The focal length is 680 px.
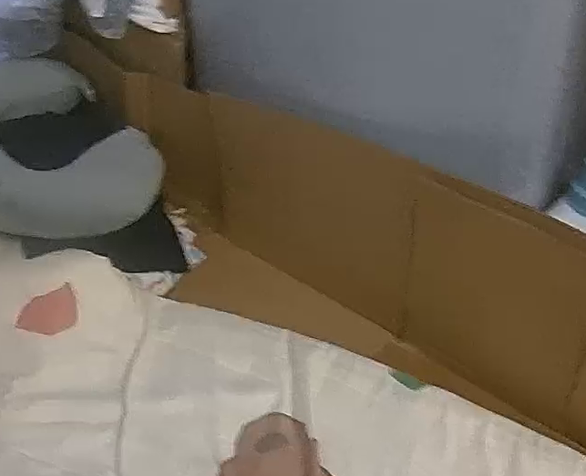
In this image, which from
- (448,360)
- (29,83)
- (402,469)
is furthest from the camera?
(29,83)

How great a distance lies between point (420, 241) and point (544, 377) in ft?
0.603

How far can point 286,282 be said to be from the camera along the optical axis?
2.766 feet

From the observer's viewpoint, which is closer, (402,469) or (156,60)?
(402,469)

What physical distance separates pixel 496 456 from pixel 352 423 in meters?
0.148

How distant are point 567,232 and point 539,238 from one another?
0.029 meters

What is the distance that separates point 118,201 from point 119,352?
7.26 inches

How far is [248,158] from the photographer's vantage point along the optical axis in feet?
2.667

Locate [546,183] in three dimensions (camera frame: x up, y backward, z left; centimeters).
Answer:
(6.3, -66.5, -25.8)

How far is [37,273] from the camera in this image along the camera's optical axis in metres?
0.741

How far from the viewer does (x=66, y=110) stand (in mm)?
868

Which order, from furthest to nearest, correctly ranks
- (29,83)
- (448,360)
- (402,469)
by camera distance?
(29,83) > (448,360) > (402,469)

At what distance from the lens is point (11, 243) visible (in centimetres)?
77.2

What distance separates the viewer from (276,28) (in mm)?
730

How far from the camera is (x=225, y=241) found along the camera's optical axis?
2.976 ft

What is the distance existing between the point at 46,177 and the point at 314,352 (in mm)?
373

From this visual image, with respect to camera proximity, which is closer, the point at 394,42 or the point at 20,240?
the point at 394,42

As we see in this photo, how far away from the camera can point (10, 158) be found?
77.8 centimetres

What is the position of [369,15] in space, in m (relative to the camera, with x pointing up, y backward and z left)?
(0.223, -0.649, -0.077)

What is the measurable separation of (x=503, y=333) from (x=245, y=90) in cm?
40.7

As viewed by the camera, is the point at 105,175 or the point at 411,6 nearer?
the point at 411,6

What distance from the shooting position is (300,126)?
2.410 ft

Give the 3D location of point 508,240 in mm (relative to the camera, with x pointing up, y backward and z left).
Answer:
(3, -604, -196)
